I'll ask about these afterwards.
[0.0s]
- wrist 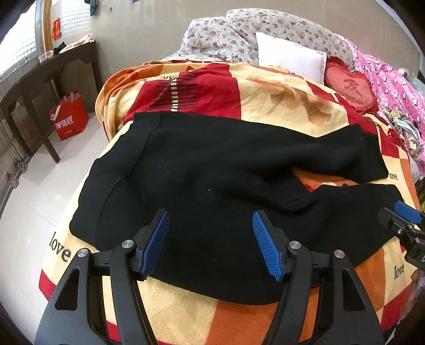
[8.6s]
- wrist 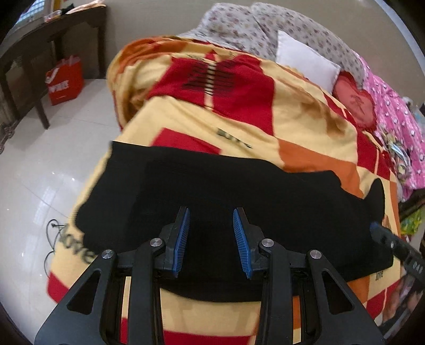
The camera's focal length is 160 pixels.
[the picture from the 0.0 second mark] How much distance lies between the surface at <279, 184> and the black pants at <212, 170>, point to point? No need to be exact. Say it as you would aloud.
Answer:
Eighty millimetres.
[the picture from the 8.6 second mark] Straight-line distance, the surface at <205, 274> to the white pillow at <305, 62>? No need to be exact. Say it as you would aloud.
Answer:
Eight hundred ninety-eight millimetres.
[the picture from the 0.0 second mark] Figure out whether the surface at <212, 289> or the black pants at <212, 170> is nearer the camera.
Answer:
The surface at <212, 289>.
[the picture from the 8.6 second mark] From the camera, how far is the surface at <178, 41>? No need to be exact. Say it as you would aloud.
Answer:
Three hundred eighty-four millimetres.
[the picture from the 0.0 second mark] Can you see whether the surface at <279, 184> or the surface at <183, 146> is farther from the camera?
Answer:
The surface at <183, 146>.
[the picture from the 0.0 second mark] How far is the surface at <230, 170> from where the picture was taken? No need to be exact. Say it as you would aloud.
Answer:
One hundred seventy-six millimetres.
